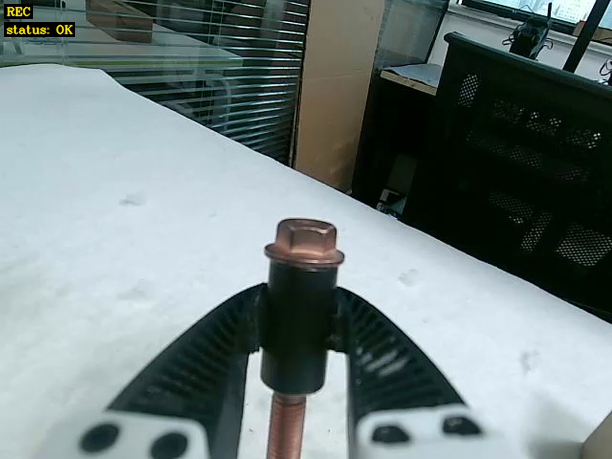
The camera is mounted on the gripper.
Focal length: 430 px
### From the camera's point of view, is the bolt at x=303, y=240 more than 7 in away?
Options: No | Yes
No

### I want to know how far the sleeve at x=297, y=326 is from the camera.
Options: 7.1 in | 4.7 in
4.7 in

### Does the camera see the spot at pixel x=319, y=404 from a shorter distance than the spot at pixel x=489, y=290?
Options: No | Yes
Yes

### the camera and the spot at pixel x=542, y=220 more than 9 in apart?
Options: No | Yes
Yes

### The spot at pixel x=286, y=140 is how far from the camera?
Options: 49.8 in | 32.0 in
49.8 in

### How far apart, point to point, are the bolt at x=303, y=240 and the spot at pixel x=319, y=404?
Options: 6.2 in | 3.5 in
6.2 in

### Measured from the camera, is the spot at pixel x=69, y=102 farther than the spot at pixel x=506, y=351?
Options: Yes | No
Yes

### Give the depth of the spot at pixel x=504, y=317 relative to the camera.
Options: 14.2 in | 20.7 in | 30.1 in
14.2 in

